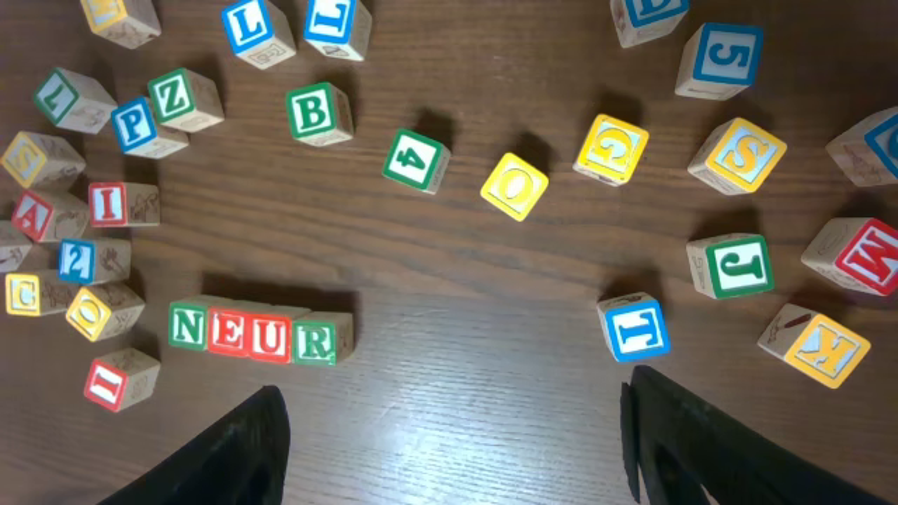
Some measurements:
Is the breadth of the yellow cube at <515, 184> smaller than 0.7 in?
No.
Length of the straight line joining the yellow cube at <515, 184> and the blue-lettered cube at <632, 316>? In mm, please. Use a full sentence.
Measured point to point, the yellow cube at <515, 184> and the blue-lettered cube at <632, 316> are 98 mm apart.
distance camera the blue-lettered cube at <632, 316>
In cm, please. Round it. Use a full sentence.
In camera coordinates, the blue-lettered cube at <632, 316> has a depth of 25 cm.
